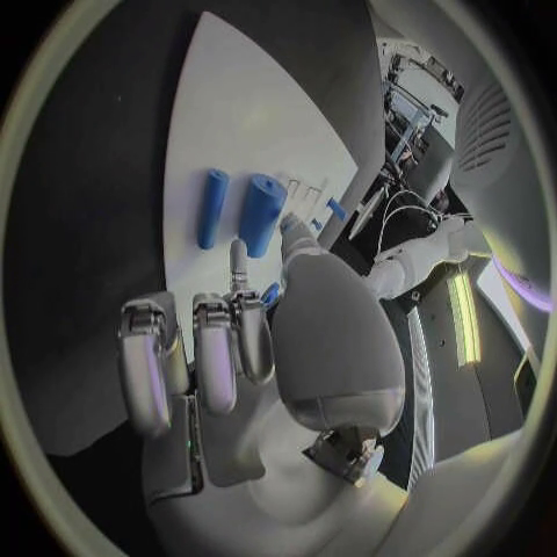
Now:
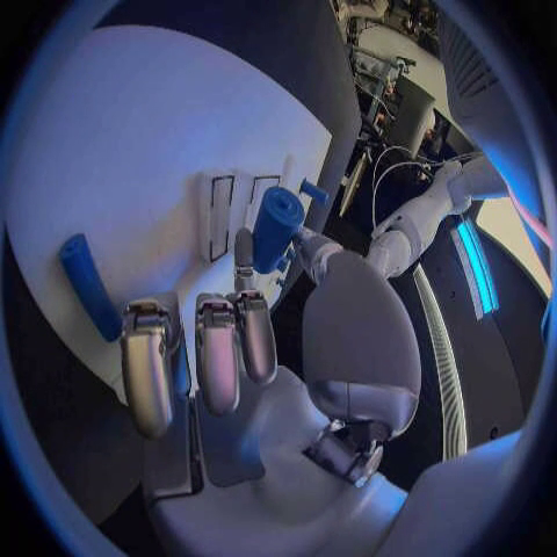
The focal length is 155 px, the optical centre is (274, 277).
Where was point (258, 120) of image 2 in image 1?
[317, 148]
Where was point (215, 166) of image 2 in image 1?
[289, 169]
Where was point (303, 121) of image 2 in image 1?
[341, 154]
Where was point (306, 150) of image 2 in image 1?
[338, 175]
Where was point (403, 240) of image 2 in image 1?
[399, 270]
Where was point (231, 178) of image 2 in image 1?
[298, 181]
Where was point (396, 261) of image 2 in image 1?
[390, 286]
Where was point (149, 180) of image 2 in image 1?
[259, 161]
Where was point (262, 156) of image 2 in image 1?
[313, 172]
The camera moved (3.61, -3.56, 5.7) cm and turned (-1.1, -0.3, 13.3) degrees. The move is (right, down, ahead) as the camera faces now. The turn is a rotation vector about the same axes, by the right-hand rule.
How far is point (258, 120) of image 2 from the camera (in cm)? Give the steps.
Match in image 1: (317, 148)
Lens distortion: too large to triangulate
Depth by eye ≈ 10.1 cm
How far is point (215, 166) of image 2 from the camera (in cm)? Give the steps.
Match in image 1: (289, 169)
Lens distortion: too large to triangulate
Depth by eye ≈ 9.3 cm
